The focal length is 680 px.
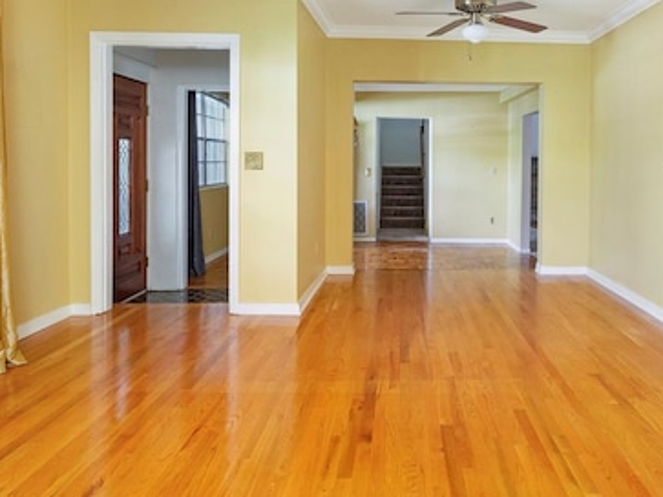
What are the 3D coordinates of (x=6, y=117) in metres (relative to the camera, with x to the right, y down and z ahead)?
(-2.03, -0.83, 4.63)

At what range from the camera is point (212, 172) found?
905 centimetres

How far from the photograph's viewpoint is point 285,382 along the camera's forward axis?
3.86 metres

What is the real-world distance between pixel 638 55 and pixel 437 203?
541 cm

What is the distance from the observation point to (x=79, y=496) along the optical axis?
261cm

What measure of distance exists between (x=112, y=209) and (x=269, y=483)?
12.2 ft

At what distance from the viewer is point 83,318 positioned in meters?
5.52

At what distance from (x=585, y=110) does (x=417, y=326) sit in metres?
3.42

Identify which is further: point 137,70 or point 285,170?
point 137,70

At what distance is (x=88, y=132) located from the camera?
5.53 m

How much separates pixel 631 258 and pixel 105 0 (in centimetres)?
479

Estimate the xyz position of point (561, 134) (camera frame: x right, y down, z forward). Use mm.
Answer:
(2470, -1227, 7036)

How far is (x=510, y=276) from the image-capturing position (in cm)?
730

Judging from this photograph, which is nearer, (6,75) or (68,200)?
(6,75)

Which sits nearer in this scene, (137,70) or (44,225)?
(44,225)

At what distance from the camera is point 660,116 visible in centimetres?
501

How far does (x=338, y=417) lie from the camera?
330 centimetres

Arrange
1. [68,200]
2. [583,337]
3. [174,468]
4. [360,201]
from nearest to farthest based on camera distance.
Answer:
[174,468] → [583,337] → [68,200] → [360,201]

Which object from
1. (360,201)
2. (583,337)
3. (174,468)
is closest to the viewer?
(174,468)

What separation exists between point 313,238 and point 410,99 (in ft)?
16.3

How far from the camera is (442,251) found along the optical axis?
31.9ft

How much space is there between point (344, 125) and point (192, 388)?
4.11m

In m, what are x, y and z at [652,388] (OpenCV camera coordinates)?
(1.75, 0.76, 3.53)
